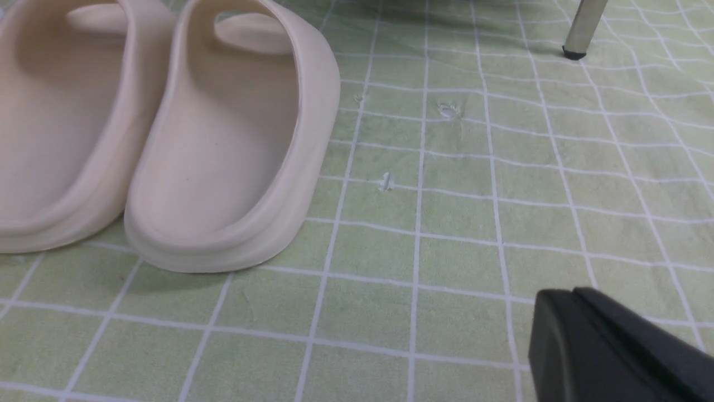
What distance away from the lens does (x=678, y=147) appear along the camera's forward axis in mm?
382

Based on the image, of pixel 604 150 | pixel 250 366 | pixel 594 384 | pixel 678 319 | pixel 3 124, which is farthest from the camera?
pixel 604 150

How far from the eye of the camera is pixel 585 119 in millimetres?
403

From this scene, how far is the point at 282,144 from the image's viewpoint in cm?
31.7

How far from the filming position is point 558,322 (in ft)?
0.312

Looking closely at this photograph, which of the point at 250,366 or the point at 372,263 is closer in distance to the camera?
the point at 250,366

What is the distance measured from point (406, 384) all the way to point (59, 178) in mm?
221

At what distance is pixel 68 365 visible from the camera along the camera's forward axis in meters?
0.224

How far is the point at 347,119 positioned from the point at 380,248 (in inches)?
5.15

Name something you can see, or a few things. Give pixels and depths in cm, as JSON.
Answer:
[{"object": "rack leg", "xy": [580, 28], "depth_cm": 46.1}, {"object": "cream slides", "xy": [168, 139], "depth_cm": 29.5}]

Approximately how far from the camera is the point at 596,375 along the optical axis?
0.085m

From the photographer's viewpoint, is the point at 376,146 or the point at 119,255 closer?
the point at 119,255

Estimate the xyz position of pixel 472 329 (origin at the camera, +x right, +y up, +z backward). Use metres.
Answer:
(0.052, -0.059, -0.253)

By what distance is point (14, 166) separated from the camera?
290 millimetres

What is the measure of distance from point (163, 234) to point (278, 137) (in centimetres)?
10.6

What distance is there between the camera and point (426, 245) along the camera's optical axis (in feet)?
0.955

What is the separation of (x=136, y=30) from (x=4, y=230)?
14.4 cm

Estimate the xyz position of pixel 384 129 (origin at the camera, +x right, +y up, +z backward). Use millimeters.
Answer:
(12, 60, -373)
